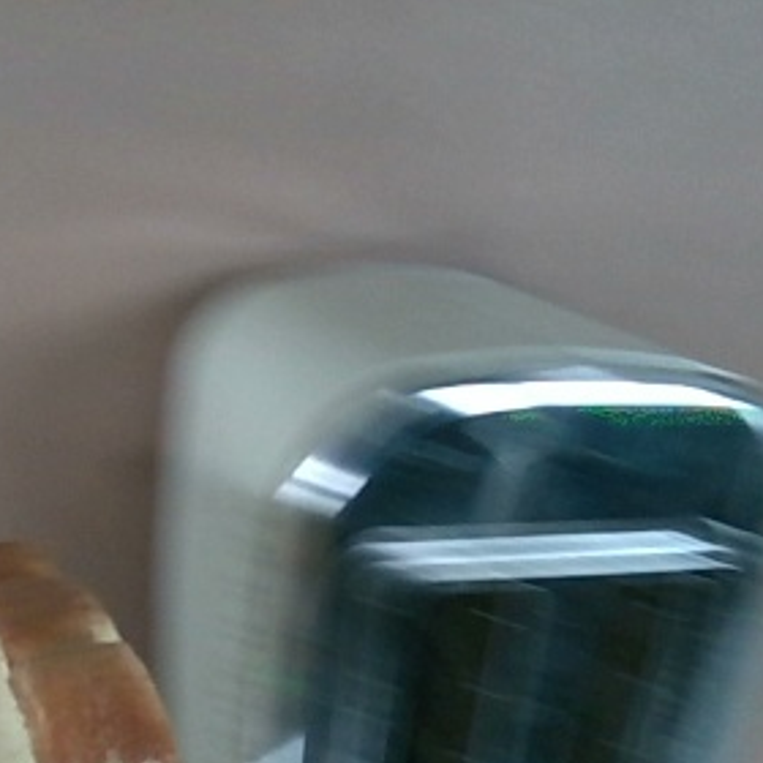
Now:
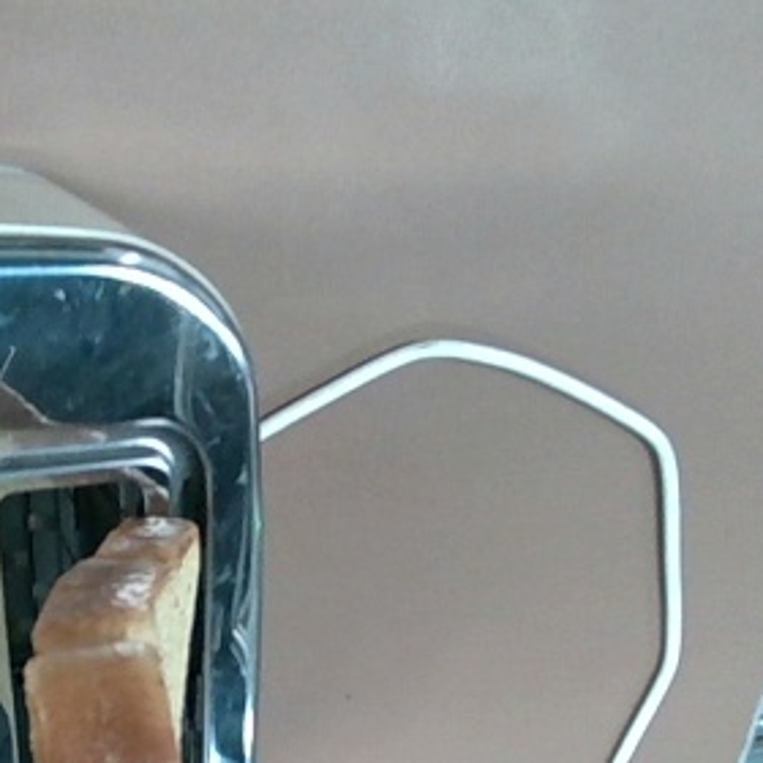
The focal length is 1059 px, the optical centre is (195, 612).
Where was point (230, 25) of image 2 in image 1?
[669, 154]
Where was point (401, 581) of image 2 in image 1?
hidden
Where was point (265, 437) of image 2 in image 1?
hidden
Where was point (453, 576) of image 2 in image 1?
out of view
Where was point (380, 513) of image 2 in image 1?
hidden
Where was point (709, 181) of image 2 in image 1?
out of view
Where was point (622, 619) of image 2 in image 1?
out of view
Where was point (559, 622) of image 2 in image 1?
out of view
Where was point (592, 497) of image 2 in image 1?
out of view
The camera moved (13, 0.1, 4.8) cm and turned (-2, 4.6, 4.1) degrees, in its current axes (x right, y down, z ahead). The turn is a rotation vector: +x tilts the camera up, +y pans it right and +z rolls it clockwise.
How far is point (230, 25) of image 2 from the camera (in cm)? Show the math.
Same point in image 1: (669, 154)
Lens distortion: small
With the camera's turn undone = (669, 154) rotated by (2, -4.6, -4.1) degrees = (543, 95)
Disparity in x = 543 - 230 = 313 px
Pixels from centre = 543 - 195 = 348 px
Depth = (focal length · move right - pixels from centre · move ahead) / disparity = (1059 · 13 - 348 · 4.8) / 313 = (13767 - 1670.4) / 313 = 12096.6 / 313 = 38.6 cm
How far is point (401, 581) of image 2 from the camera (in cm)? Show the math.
Same point in image 1: hidden, so can't triangulate
Depth by eye ≈ 51.9 cm
